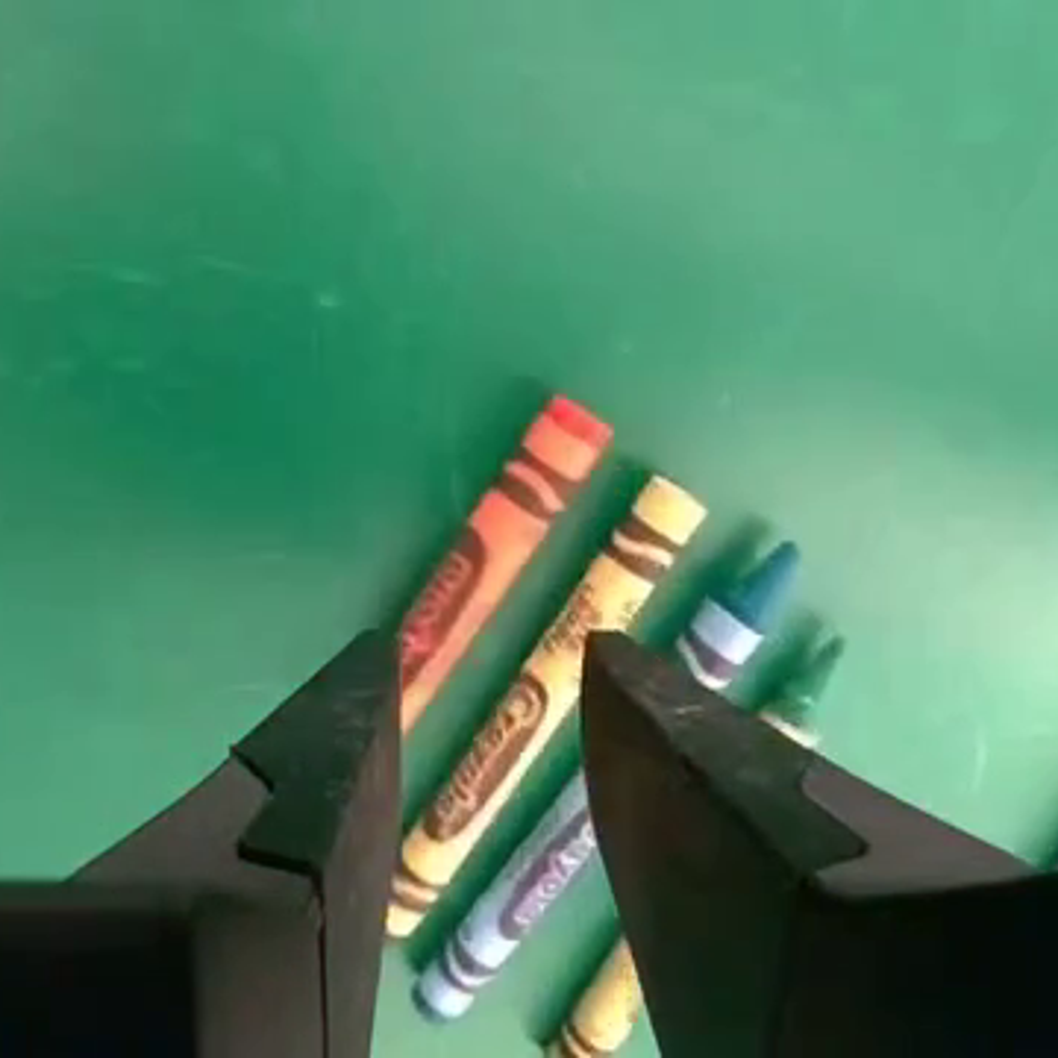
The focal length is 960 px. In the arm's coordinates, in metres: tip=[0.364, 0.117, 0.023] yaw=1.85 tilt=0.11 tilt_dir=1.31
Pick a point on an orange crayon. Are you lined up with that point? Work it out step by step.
Orange crayon: pixel (486, 574)
Going straight down, the gripper lands at: (488, 603)
Gap right in the picture: about -0.001 m
Gap up in the picture: about 0.004 m
Picture right, in the arm's axes = (cos(yaw), sin(yaw)) = (cos(1.85), sin(1.85)) = (-0.276, 0.961)
Picture up, in the arm's axes = (-sin(yaw), cos(yaw)) = (-0.961, -0.276)
Move = gap right * picture right + gap up * picture up = -0.001 * (-0.276, 0.961) + 0.004 * (-0.961, -0.276) = (-0.004, -0.002) m
New position = tip + move = (0.364, 0.117) + (-0.004, -0.002) = (0.360, 0.115) m
Length of the move = sqrt((-0.004)^2 + (-0.002)^2) = 0.004 m
Lined up (within 0.02 m)? 0.004 < 0.02, so yes
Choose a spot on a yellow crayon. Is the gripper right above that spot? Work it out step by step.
Yellow crayon: pixel (548, 706)
Going straight down, the gripper lands at: (488, 603)
Gap right in the picture: about 0.008 m
Gap up in the picture: about -0.016 m
Picture right, in the arm's axes = (cos(yaw), sin(yaw)) = (cos(1.85), sin(1.85)) = (-0.276, 0.961)
Picture up, in the arm's axes = (-sin(yaw), cos(yaw)) = (-0.961, -0.276)
Move = gap right * picture right + gap up * picture up = 0.008 * (-0.276, 0.961) + (-0.016) * (-0.961, -0.276) = (0.013, 0.012) m
New position = tip + move = (0.364, 0.117) + (0.013, 0.012) = (0.377, 0.129) m
Length of the move = sqrt(0.013^2 + 0.012^2) = 0.018 m
Lined up (within 0.02 m)? 0.018 < 0.02, so yes
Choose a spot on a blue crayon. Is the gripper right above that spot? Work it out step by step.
Blue crayon: pixel (542, 874)
Going straight down, the gripper lands at: (488, 603)
Gap right in the picture: about 0.010 m
Gap up in the picture: about -0.046 m
Picture right, in the arm's axes = (cos(yaw), sin(yaw)) = (cos(1.85), sin(1.85)) = (-0.276, 0.961)
Picture up, in the arm's axes = (-sin(yaw), cos(yaw)) = (-0.961, -0.276)
Move = gap right * picture right + gap up * picture up = 0.010 * (-0.276, 0.961) + (-0.046) * (-0.961, -0.276) = (0.041, 0.022) m
New position = tip + move = (0.364, 0.117) + (0.041, 0.022) = (0.405, 0.139) m
Length of the move = sqrt(0.041^2 + 0.022^2) = 0.047 m
Lined up (within 0.02 m)? 0.047 >= 0.02, so no
